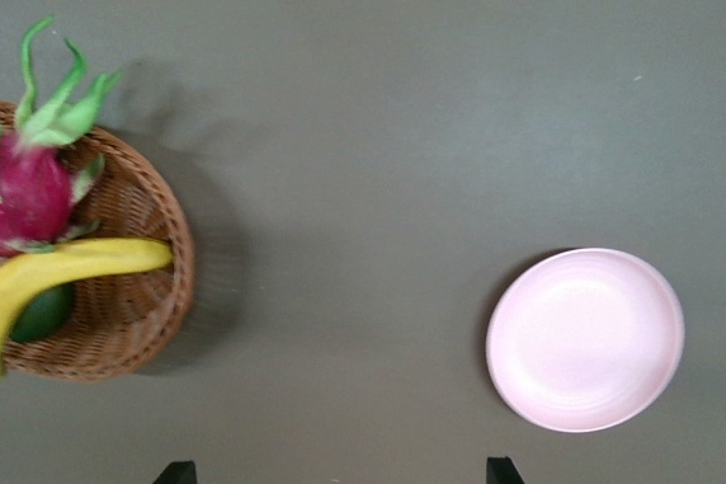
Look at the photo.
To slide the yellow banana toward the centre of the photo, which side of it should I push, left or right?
left
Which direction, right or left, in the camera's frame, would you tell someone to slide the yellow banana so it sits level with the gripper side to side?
right
